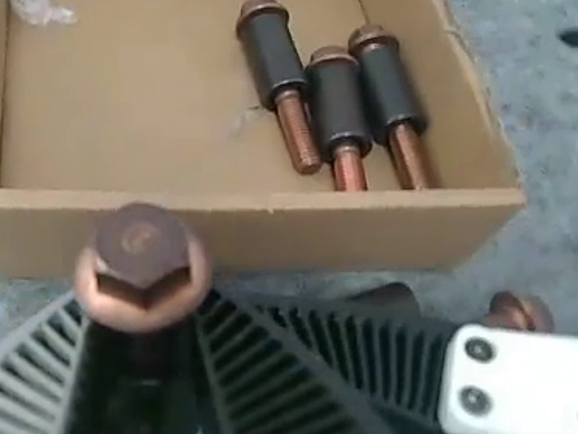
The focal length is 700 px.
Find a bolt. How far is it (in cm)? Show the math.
Position in the image: (142, 263)
Opposite edges: (113, 328), (175, 216)
Size in pixels = sqrt((175 - 113)^2 + (328 - 216)^2) = 128 px
True size ≈ 1.9 cm
Depth = focal length * true size / size in pixels = 700 * 1.9 / 128 = 10.4 cm
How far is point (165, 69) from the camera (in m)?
0.263
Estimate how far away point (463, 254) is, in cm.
21.9
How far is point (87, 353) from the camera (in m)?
0.102
